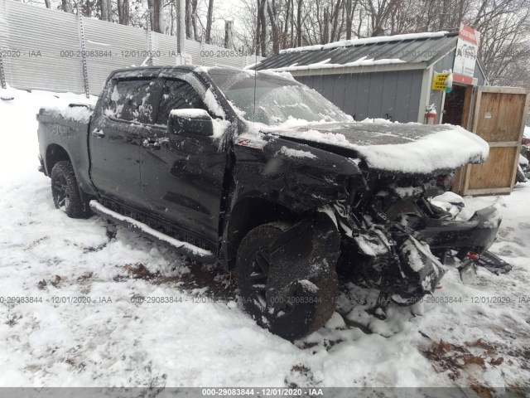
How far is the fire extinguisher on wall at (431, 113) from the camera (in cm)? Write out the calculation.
Opposite edges: (431, 104), (429, 124)
Physical size ≈ 34.8 cm
Apparent size = √((431 − 429)² + (124 − 104)²) = 20 px
Focal length ≈ 370 px
Distance from the camera = focal length × physical size ÷ apparent size = 370 × 34.8 ÷ 20 = 643.8 cm
